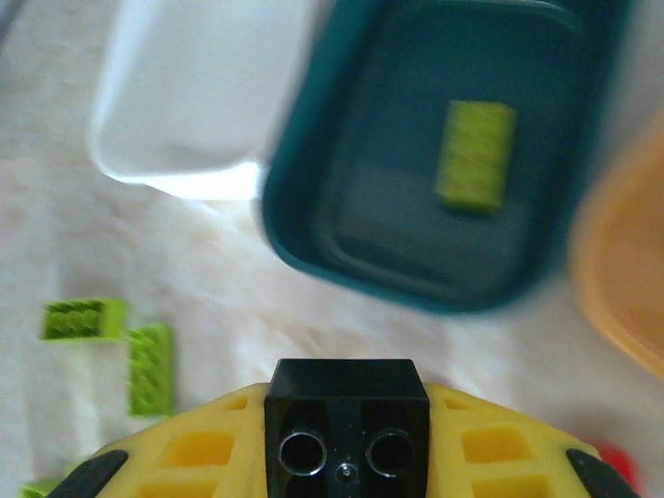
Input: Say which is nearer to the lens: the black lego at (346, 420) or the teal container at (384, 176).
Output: The black lego, it seems.
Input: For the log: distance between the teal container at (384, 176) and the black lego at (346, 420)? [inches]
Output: About 9.1in.
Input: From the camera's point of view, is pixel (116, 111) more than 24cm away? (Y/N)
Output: Y
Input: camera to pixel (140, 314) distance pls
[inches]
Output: Somewhere near 12.6in.
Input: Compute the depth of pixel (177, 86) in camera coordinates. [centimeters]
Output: Pixel (177, 86) sits about 35.8cm away.
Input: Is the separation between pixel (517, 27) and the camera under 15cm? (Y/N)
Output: N
